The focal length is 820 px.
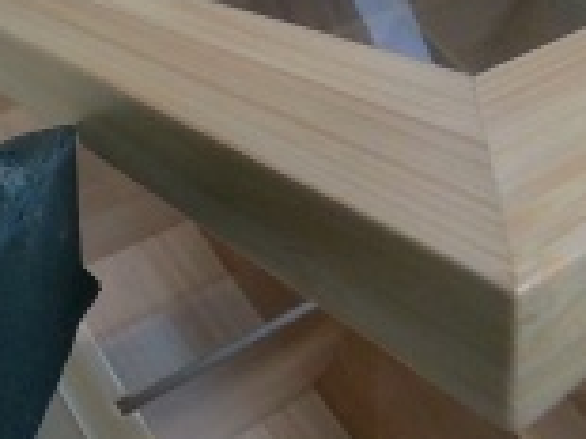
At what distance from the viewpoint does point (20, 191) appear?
0.081 m

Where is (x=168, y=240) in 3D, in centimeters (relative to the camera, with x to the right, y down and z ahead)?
(-4.1, 0.7, 26.9)

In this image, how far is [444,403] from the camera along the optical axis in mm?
199

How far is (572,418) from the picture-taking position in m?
0.264

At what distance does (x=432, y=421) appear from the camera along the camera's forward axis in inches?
8.13

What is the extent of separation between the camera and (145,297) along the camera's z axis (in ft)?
0.841

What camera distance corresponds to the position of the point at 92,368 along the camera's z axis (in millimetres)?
166

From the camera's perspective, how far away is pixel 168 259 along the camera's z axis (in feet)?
0.871

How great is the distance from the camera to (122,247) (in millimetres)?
263

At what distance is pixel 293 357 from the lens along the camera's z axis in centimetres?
20.9
